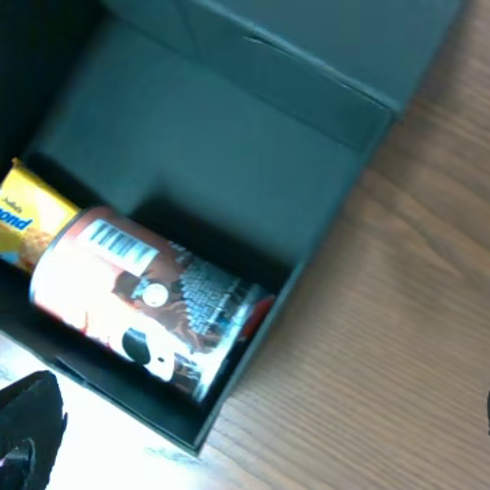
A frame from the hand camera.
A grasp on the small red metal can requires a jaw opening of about 6.0 cm.
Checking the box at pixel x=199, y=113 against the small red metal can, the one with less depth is the small red metal can.
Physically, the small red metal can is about 10.2 cm in length.
